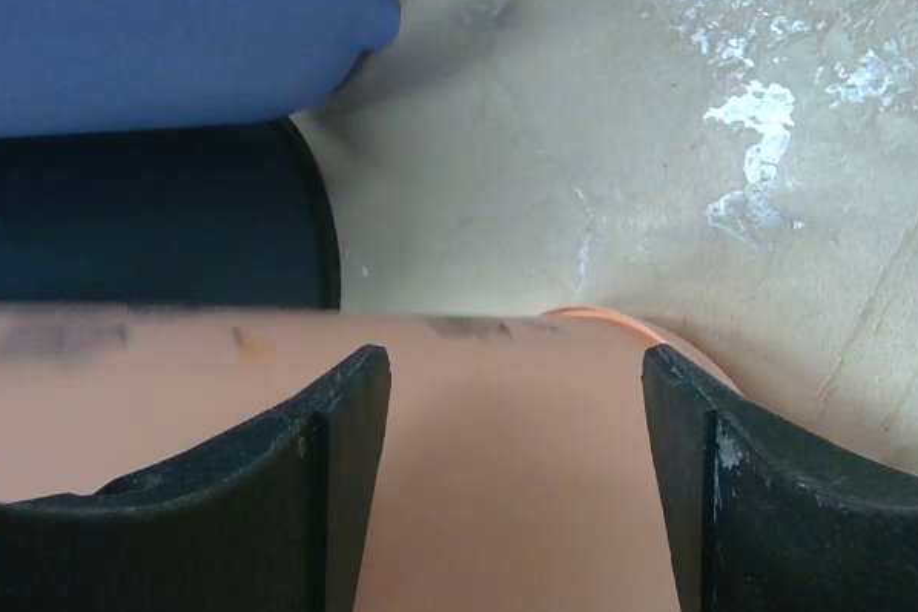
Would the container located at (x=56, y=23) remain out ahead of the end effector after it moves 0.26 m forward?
no
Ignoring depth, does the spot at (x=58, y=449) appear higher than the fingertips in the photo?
no
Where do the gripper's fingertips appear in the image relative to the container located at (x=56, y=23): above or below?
below
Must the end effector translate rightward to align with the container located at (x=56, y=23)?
no
